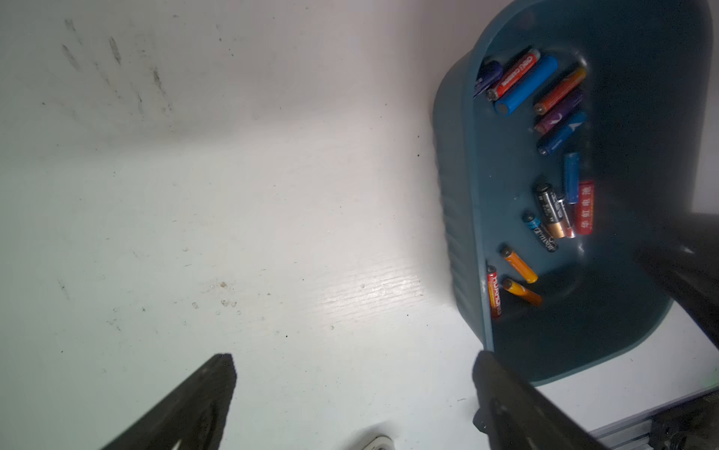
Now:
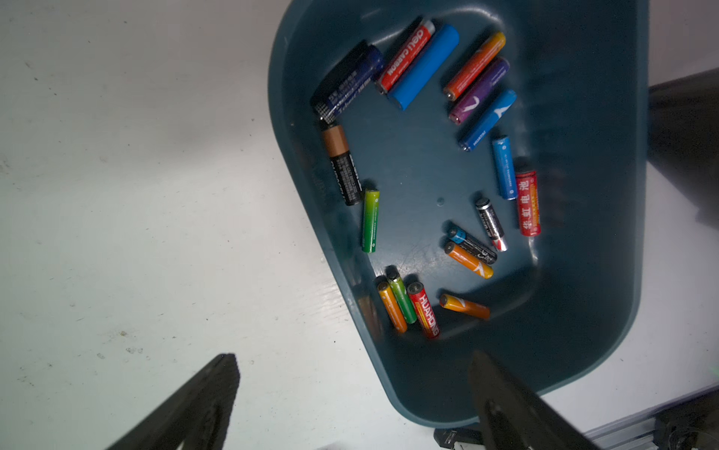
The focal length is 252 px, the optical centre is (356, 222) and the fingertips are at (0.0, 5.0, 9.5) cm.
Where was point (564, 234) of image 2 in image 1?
[611, 235]
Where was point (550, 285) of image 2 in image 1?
[592, 280]
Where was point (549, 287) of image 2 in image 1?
[591, 282]
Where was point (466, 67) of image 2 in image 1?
[555, 90]
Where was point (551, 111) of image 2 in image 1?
[612, 133]
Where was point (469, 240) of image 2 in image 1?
[540, 227]
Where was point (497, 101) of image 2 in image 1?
[572, 118]
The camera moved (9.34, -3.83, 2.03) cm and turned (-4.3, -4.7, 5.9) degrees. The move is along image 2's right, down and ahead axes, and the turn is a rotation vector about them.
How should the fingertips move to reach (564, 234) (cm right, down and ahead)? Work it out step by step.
Same point in image 1: (611, 235)
Lens distortion: small
With the camera's turn undone = (611, 235) rotated by (4.3, 4.7, -5.9) degrees = (657, 186)
Parallax in x = 657 - 564 = 93 px
Pixels from centre = 657 - 356 = 301 px
Depth = (focal length * move right - pixels from centre * move ahead) / parallax = (252 * 9.34 - 301 * 2.03) / 93 = (2353.68 - 611.03) / 93 = 1742.65 / 93 = 18.7 cm
Right of the camera = (x - centre x) * depth / focal length = (564 - 356) * 18.7 / 252 = 15.4 cm
Down from the camera = (y - centre y) * depth / focal length = (234 - 222) * 18.7 / 252 = 0.9 cm
Offset = (right, down, depth) - fingertips = (15.4, 0.9, 18.7) - (0.0, 5.0, 9.5) = (15.4, -4.1, 9.2) cm
Is that point where the fingertips would close? no
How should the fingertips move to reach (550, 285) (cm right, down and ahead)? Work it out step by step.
Same point in image 1: (592, 280)
Lens distortion: small
With the camera's turn undone = (592, 280) rotated by (4.3, 4.7, -5.9) degrees = (635, 237)
Parallax in x = 635 - 550 = 85 px
Pixels from centre = 635 - 356 = 279 px
Depth = (focal length * move right - pixels from centre * move ahead) / parallax = (252 * 9.34 - 279 * 2.03) / 85 = (2353.68 - 566.37) / 85 = 1787.31 / 85 = 21.0 cm
Right of the camera ~ 16.2 cm
Down from the camera ~ 4.9 cm
Offset = (right, down, depth) - fingertips = (16.2, 4.9, 21.0) - (0.0, 5.0, 9.5) = (16.2, -0.1, 11.5) cm
Is that point where the fingertips would close? no
